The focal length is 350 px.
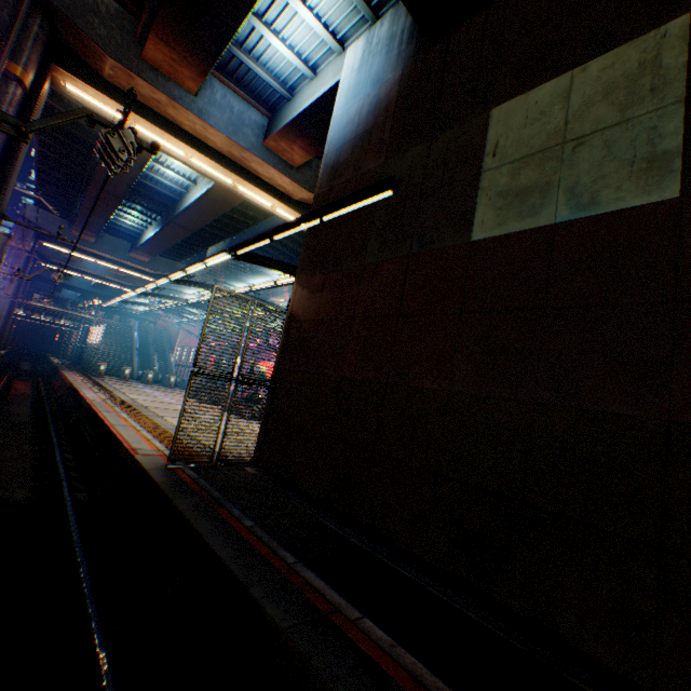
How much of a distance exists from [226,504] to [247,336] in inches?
190

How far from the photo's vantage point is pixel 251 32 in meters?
13.4

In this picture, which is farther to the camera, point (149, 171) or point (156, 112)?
point (149, 171)

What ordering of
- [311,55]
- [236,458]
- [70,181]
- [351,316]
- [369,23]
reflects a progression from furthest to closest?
1. [70,181]
2. [311,55]
3. [369,23]
4. [236,458]
5. [351,316]

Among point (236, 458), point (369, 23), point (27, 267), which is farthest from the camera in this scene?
point (27, 267)

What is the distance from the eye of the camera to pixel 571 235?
554cm

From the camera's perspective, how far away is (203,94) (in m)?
15.1

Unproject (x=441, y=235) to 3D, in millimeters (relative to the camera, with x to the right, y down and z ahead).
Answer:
(2066, -2369, 7469)

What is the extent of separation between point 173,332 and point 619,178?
49.7 meters

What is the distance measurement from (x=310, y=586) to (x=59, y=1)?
19.0m

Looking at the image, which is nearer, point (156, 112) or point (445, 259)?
point (445, 259)

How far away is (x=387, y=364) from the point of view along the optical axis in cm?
769

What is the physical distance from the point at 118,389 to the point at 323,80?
2300cm

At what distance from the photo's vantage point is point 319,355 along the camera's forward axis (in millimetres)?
9547

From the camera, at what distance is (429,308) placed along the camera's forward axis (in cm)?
723

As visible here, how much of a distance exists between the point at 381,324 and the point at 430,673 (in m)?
5.98

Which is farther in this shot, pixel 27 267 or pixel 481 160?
pixel 27 267

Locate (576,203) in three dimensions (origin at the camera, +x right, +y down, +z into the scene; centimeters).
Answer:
(375, -231, 561)

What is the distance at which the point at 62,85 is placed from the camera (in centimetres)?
1381

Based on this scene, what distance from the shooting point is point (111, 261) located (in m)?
40.8

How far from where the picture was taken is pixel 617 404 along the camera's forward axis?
181 inches

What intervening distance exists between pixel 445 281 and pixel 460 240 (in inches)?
35.0

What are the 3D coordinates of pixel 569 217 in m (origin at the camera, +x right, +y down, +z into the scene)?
(3.65, -2.09, 5.63)
